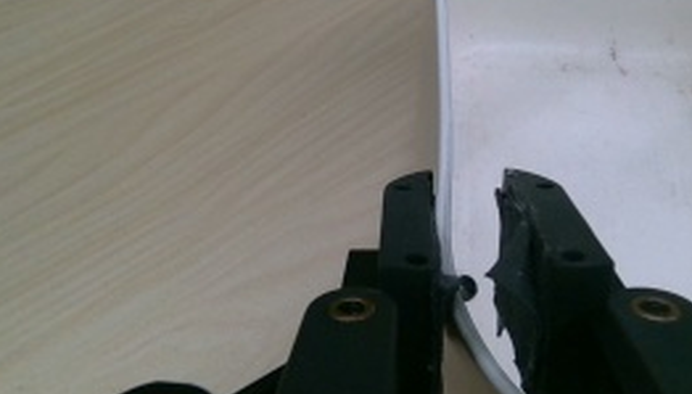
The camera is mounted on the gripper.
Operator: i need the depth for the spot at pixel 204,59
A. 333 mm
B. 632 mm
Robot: A
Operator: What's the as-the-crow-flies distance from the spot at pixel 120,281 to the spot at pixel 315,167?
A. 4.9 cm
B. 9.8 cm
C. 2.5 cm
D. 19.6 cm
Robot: B
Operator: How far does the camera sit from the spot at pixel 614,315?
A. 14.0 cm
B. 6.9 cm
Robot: B
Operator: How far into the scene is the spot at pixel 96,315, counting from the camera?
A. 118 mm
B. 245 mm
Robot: B
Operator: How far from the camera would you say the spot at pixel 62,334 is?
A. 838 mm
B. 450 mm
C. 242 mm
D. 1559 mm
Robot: C
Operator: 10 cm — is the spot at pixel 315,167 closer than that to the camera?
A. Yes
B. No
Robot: B
